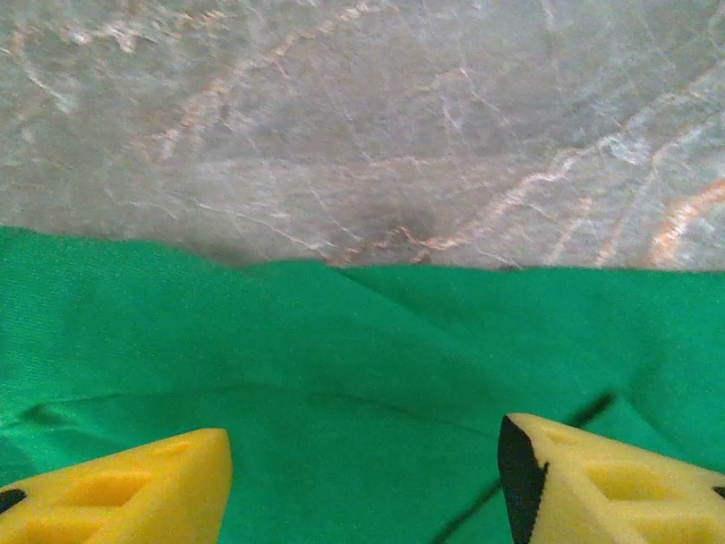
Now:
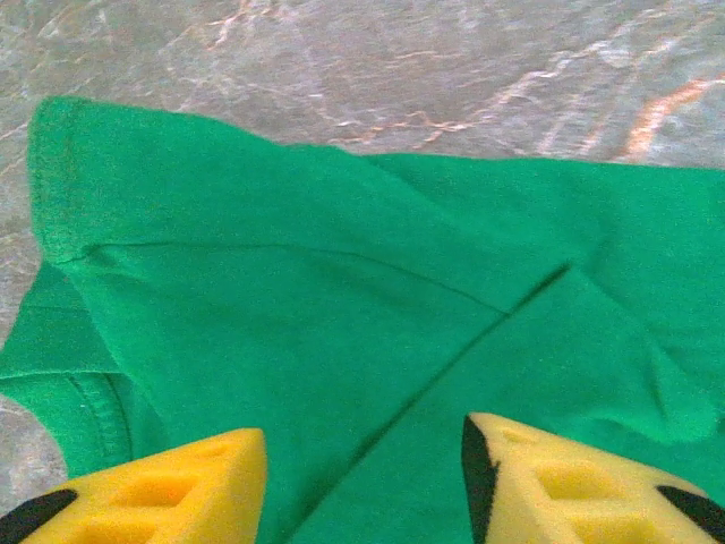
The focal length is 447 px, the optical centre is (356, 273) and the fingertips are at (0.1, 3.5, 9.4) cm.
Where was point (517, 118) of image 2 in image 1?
[517, 230]
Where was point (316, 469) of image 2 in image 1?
out of view
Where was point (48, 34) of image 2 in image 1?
out of view
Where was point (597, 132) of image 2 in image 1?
[613, 241]
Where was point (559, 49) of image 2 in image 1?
[563, 146]
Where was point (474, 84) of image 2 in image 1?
[465, 192]
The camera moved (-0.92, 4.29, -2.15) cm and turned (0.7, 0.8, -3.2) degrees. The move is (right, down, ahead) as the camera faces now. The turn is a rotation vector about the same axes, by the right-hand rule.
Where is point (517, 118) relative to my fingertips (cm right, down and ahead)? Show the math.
In image 1: (517, 230)
Lens distortion: small
Without the rotation = (517, 230) rotated by (-0.7, -0.8, 3.2) degrees = (512, 245)
Parallax in y = 245 - 118 = 127 px
Pixels from centre = 245 - 273 = -28 px
Depth = (focal length * move down - pixels from centre * move ahead) / parallax = (447 * 4.29 - (-28) * (-2.15)) / 127 = (1917.63 - 60.2) / 127 = 1857.43 / 127 = 14.6 cm
Right of the camera = (x - centre x) * depth / focal length = (517 - 356) * 14.6 / 447 = 5.3 cm
Down from the camera = (y - centre y) * depth / focal length = (118 - 273) * 14.6 / 447 = -5.1 cm
Offset = (right, down, depth) - fingertips = (5.3, -5.1, 14.6) - (0.1, 3.5, 9.4) = (5.2, -8.6, 5.2) cm
Between the fingers? no
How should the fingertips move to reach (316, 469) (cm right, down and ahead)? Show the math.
In image 1: out of view, so can't triangulate
Depth by eye: about 14.4 cm
Right of the camera = (x - centre x) * depth / focal length = (316 - 356) * 14.4 / 447 = -1.3 cm
Down from the camera = (y - centre y) * depth / focal length = (469 - 273) * 14.4 / 447 = 6.3 cm
Offset = (right, down, depth) - fingertips = (-1.3, 6.3, 14.4) - (0.1, 3.5, 9.4) = (-1.4, 2.8, 5.0) cm
Between the fingers? no
